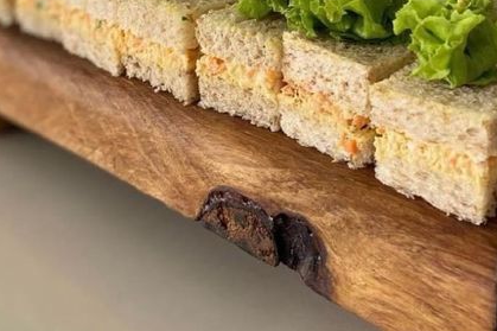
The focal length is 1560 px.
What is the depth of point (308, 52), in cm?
48.9
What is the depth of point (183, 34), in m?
0.526
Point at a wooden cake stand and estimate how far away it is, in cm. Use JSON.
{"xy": [346, 214], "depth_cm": 46.8}
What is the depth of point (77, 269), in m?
0.561
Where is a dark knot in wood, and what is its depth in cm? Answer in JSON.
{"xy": [267, 235], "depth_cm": 48.9}
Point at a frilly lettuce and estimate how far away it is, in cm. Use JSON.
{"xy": [464, 37], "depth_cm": 45.2}
